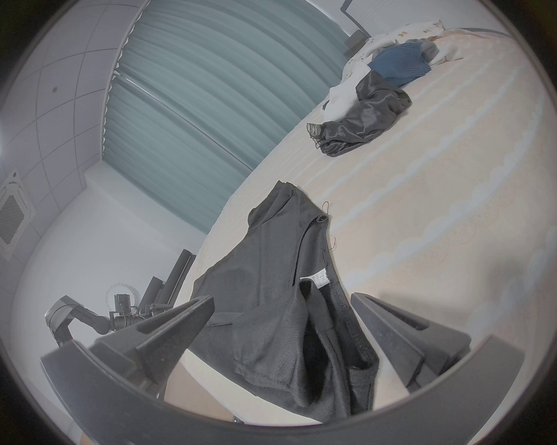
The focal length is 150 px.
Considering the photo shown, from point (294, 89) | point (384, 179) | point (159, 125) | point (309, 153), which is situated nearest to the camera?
point (384, 179)

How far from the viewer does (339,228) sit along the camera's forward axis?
0.18 metres

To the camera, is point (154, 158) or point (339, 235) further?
point (154, 158)

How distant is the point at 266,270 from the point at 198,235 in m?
2.64

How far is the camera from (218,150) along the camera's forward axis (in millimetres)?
1575

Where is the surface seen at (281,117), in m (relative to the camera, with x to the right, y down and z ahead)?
(0.032, -1.029, 1.300)

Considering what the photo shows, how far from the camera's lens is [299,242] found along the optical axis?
0.21 meters

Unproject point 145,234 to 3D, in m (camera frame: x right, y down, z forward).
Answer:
(-2.104, 0.193, 1.906)

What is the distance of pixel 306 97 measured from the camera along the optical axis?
1.15m

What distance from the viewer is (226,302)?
288mm

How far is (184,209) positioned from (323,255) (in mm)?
2597

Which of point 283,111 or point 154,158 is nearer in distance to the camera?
point 283,111

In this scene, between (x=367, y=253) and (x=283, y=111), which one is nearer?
(x=367, y=253)

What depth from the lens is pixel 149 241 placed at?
6.301ft

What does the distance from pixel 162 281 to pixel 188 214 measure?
44.49 inches

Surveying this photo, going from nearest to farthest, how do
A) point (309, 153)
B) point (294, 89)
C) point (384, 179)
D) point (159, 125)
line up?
point (384, 179) < point (309, 153) < point (294, 89) < point (159, 125)

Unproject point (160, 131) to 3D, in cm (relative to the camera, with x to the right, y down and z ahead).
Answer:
(-145.1, -112.0, 138.5)

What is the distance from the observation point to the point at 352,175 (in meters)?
0.21

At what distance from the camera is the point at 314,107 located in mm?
1203

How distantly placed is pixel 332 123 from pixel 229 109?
4.941 feet

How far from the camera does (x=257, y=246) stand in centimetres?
31.4

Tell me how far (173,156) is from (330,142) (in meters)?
2.10

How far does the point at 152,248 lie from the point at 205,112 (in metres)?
2.09
